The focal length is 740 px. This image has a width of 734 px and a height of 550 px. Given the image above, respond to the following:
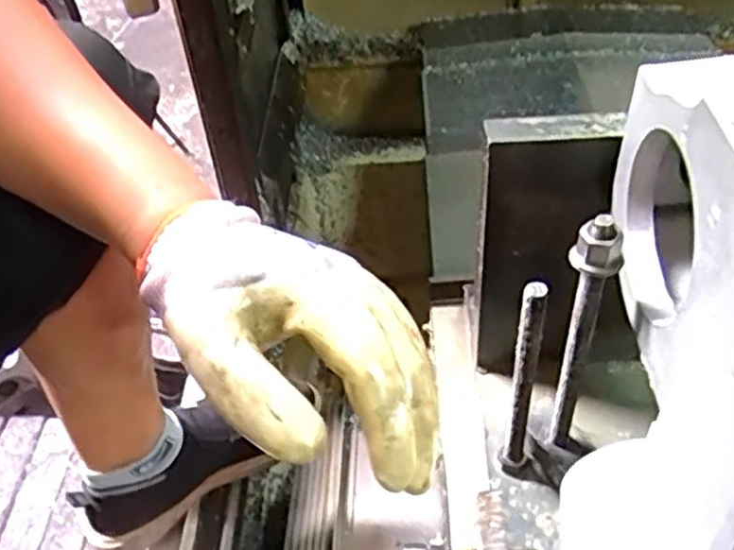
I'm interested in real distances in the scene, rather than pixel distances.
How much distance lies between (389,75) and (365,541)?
1056 mm

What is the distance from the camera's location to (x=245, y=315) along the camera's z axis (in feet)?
1.056

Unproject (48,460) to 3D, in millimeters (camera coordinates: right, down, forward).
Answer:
(-623, 364, 1441)

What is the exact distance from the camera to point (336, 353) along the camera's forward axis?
0.315 metres

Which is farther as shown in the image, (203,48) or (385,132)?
(385,132)

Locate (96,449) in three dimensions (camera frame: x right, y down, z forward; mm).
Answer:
(-247, 159, 672)

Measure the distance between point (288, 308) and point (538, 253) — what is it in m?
0.329

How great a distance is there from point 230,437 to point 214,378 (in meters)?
0.487

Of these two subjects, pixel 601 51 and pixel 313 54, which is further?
pixel 313 54

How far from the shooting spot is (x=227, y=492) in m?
0.837

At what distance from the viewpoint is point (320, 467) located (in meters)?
1.015

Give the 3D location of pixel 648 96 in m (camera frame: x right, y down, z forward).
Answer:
(0.168, -0.106, 0.448)

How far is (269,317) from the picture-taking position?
325 mm

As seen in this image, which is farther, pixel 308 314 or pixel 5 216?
pixel 5 216

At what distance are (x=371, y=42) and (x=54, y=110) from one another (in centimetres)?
134.3

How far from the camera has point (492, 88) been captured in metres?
1.271

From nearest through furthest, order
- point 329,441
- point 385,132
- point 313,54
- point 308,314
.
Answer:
point 308,314 < point 329,441 < point 313,54 < point 385,132

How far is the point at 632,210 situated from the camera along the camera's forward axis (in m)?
0.519

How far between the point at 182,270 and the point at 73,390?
334 millimetres

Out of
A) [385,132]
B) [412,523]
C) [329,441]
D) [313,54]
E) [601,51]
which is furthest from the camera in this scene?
[385,132]

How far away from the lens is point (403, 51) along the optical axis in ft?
5.288

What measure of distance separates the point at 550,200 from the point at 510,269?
0.257 feet

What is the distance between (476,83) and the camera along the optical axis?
1.295 m
